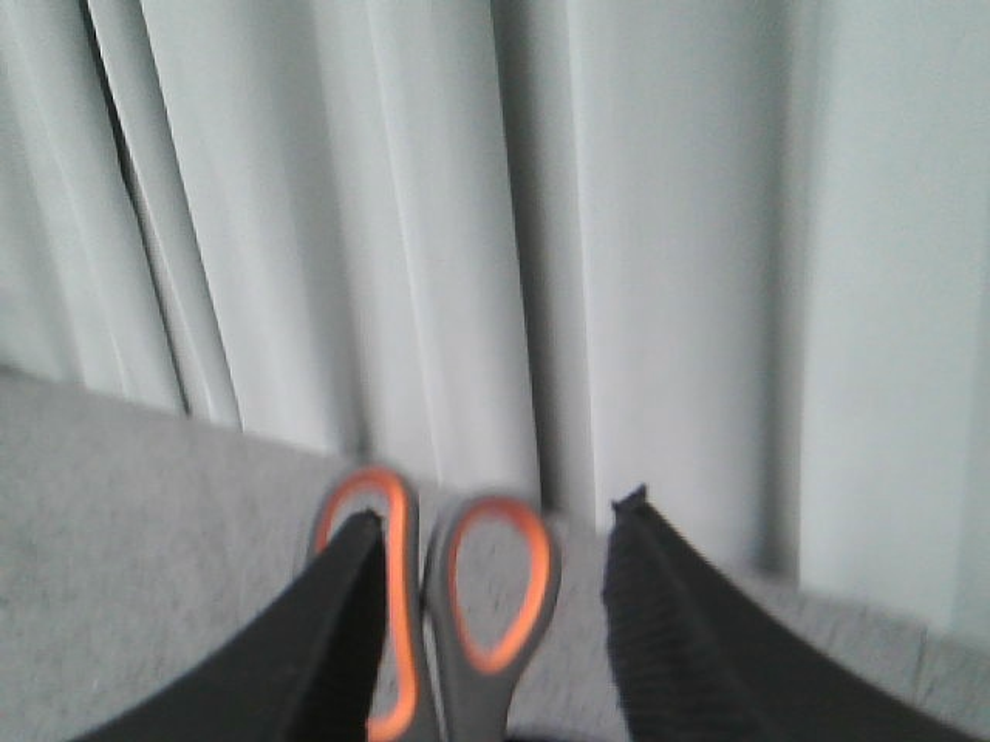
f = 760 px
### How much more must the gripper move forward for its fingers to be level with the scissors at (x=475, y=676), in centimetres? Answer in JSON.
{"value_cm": 5.8}

